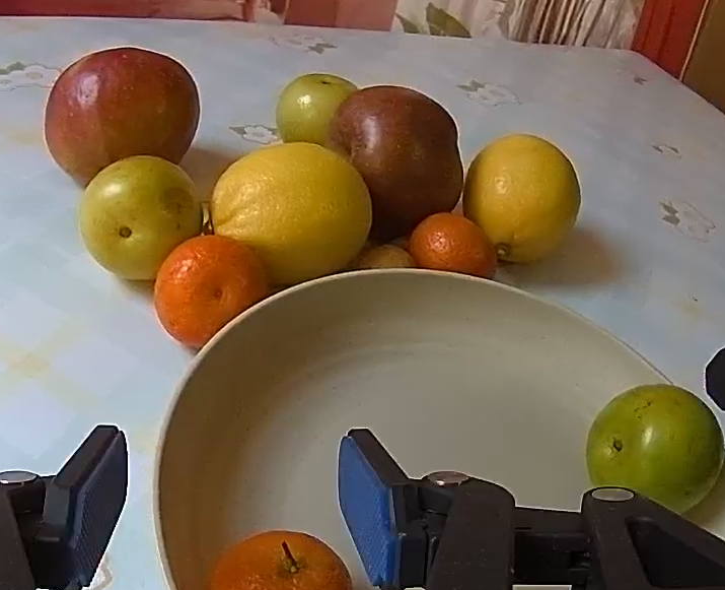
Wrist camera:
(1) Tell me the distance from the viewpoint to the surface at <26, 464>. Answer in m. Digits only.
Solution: 0.209
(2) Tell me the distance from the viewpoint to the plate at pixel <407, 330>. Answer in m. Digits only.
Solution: 0.281
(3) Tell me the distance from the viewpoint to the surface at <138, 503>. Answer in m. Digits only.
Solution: 0.211
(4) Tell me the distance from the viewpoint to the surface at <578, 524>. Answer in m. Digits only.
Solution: 0.100
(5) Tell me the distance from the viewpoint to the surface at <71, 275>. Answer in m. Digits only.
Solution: 0.276
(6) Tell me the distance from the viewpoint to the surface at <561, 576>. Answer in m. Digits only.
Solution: 0.099
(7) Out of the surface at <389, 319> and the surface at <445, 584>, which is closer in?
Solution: surface at <445, 584>
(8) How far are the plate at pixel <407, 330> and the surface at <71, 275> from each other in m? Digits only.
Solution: 0.129
